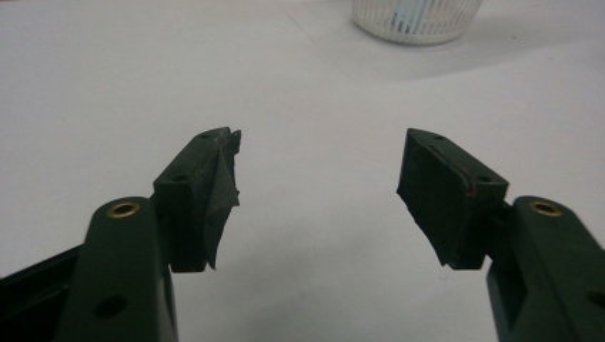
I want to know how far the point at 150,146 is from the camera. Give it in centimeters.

~18.4 centimeters

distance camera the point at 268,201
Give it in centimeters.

~16.3 centimeters

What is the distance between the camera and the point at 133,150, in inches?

~7.1 inches

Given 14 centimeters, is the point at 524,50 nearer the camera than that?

Nope

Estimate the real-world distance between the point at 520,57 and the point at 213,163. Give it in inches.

~13.1 inches

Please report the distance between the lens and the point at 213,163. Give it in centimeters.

~9.0 centimeters

